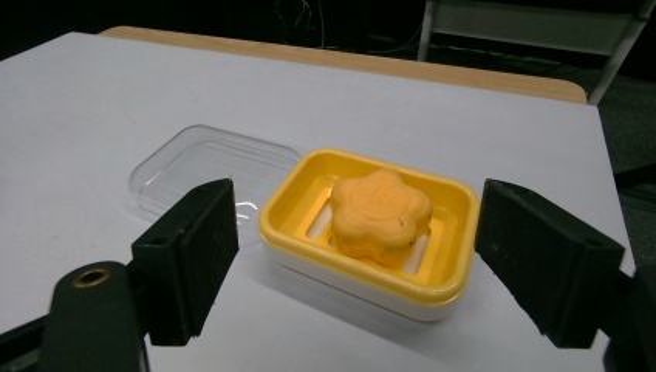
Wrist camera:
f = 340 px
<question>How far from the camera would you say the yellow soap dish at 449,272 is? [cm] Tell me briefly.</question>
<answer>Approximately 19.2 cm.</answer>
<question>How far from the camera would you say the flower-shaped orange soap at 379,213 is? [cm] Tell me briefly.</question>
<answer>Approximately 19.7 cm.</answer>
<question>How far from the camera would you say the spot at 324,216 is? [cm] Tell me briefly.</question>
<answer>Approximately 25.0 cm.</answer>
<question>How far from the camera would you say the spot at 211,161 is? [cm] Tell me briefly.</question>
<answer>Approximately 31.2 cm.</answer>
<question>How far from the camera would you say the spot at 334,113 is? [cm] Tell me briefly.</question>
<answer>Approximately 35.7 cm.</answer>
